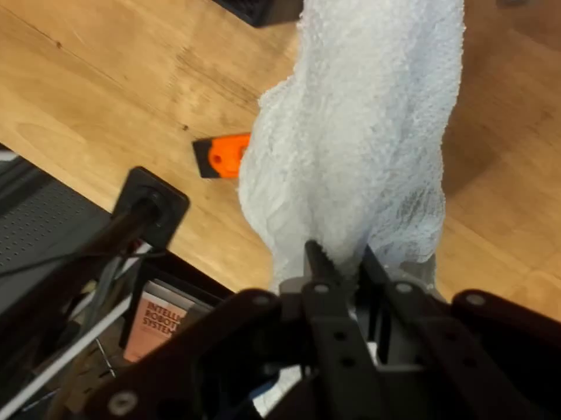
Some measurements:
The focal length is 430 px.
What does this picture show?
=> A black robotic gripper holds a white cloth above a wooden surface, with an orange and black object beside it and a book and other equipment at the lower left.
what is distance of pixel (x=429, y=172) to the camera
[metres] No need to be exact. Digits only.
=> 0.17
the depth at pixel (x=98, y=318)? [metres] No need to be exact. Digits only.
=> 1.63
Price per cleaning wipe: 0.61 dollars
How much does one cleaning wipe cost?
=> 0.61 dollars
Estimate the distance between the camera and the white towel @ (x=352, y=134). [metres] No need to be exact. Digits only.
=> 0.15
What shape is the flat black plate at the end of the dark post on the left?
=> Square with rounded corners
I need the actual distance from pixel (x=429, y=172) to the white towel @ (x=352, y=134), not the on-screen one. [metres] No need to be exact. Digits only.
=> 0.04
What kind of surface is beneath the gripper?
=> A light brown wooden surface
